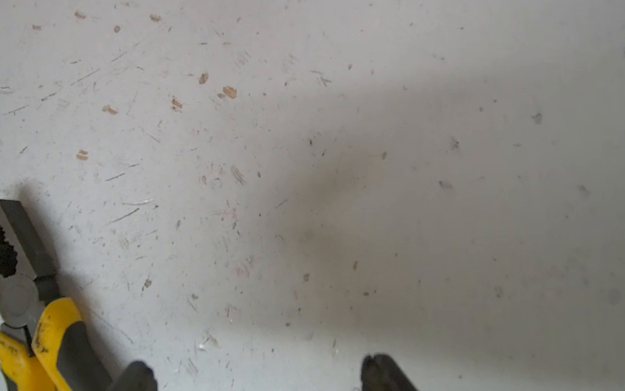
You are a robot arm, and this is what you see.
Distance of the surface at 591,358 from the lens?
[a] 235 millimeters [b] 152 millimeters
[b]
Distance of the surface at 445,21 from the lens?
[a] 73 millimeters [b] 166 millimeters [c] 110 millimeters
[b]
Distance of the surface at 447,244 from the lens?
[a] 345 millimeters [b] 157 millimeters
[b]
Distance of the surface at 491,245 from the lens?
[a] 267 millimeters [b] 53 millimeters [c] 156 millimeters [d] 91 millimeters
[c]
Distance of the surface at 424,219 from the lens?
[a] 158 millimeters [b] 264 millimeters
[a]
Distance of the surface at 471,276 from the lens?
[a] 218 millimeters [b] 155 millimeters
[b]
